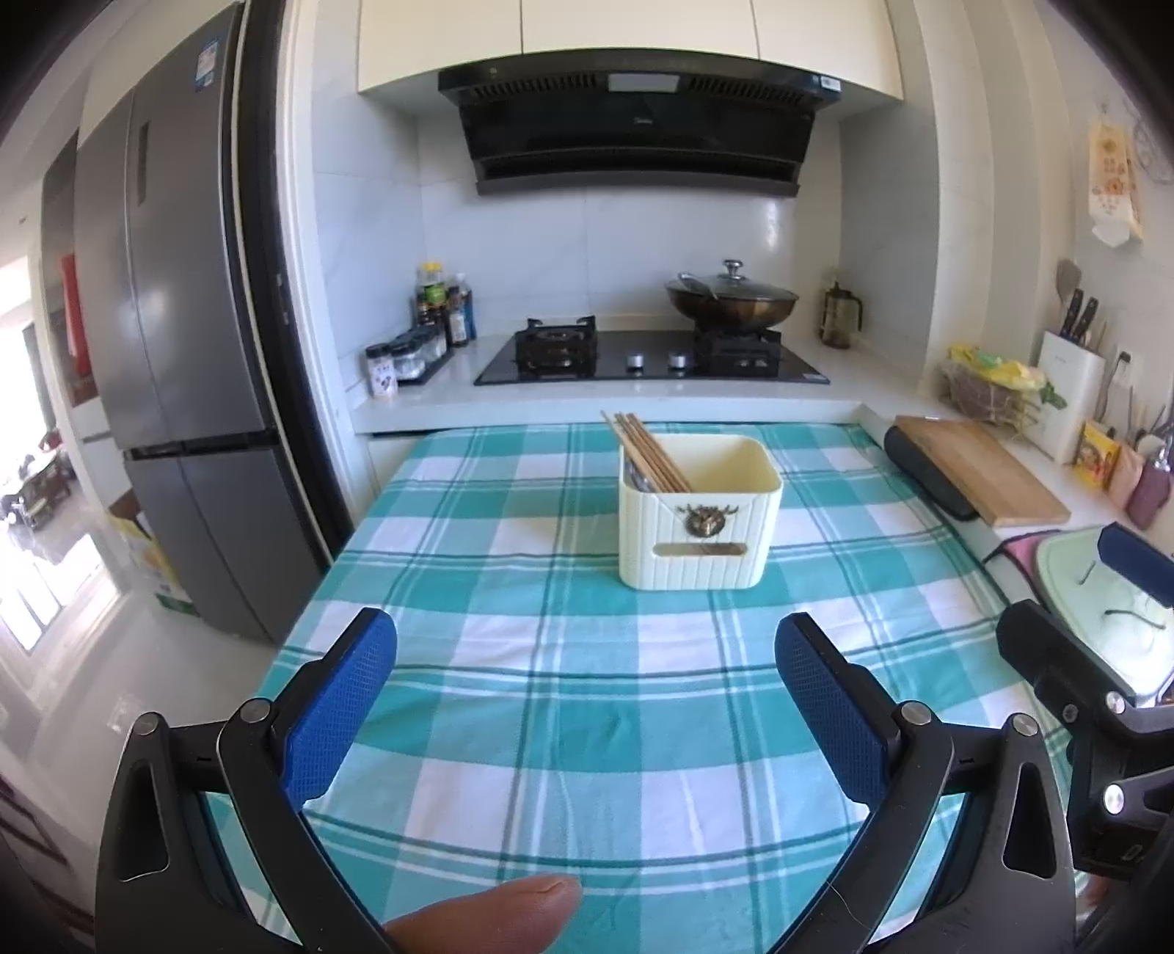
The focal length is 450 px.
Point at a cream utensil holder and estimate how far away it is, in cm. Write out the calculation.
Position in the image: (706, 538)
Edges: (619, 512), (777, 512)
Apparent span = 777 - 619 = 158 px
True span ~ 15.2 cm
Distance from the camera = focal length * true span / apparent span = 450 * 15.2 / 158 = 43.3 cm
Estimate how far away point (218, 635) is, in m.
1.24
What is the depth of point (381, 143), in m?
0.78
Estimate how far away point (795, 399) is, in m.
0.77
